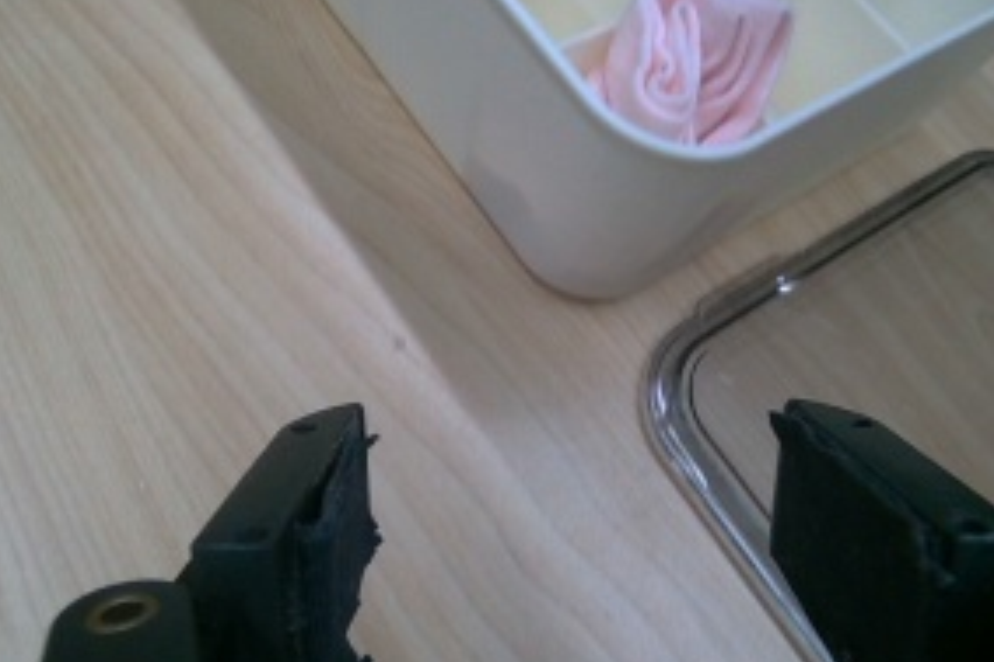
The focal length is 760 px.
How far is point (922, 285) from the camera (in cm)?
25.8
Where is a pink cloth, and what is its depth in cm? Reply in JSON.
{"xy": [698, 64], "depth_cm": 19.6}
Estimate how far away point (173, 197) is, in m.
0.215
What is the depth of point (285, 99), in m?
0.235
